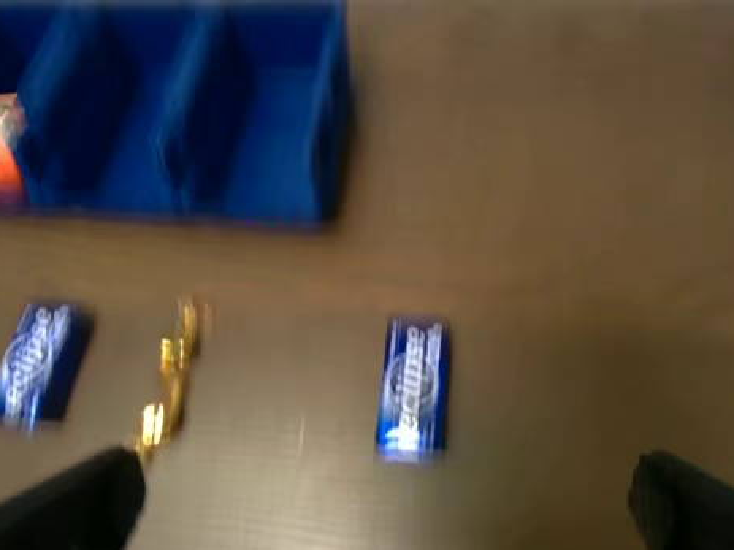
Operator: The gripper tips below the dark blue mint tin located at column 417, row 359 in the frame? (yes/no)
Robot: Yes
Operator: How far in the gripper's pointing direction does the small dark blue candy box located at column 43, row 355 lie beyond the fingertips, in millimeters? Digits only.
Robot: 188
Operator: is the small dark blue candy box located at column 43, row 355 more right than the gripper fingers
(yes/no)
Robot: No
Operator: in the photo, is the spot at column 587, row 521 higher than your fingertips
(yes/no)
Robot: No
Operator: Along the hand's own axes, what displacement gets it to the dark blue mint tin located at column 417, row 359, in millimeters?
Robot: 10 right; 107 down; 178 forward
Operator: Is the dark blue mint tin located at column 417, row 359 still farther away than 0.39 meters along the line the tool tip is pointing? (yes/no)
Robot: No
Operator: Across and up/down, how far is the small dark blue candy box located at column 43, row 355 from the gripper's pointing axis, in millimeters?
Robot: 224 left; 115 down
